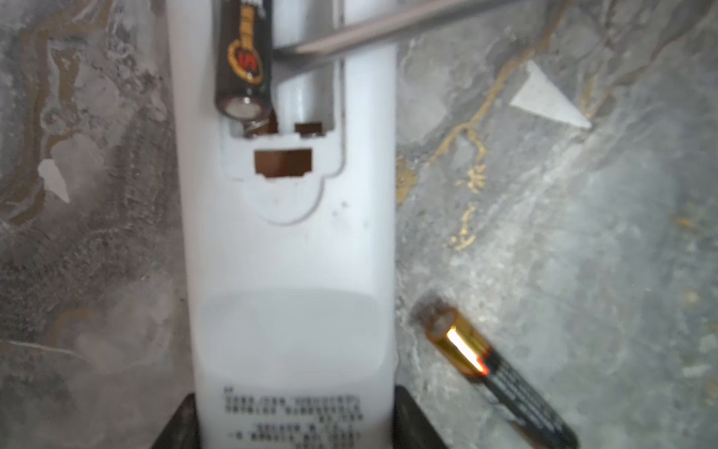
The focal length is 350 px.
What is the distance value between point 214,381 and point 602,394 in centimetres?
9.9

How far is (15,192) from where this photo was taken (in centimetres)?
8.5

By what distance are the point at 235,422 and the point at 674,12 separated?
131 mm

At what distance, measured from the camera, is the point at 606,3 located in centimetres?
8.9

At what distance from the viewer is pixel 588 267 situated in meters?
0.099

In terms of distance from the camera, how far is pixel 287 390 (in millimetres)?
77

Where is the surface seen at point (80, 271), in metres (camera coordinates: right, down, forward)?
(-0.083, 0.013, 0.090)

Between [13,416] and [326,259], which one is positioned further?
[13,416]

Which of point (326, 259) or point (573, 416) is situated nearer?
point (326, 259)

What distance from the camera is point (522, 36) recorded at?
0.089 metres

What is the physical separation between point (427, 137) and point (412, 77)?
14 mm

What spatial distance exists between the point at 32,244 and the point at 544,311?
0.144 metres

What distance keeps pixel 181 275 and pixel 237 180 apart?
4.1 cm

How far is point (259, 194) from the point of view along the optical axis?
7.0 centimetres

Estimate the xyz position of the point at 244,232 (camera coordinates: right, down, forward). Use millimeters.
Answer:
(-24, 2, 70)

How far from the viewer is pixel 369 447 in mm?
83

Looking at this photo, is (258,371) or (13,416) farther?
(13,416)

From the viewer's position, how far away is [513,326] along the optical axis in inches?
3.96

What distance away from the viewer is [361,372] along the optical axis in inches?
3.12

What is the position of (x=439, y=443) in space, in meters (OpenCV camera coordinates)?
(0.016, 0.043, 0.080)

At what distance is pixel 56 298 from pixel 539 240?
13.7 centimetres
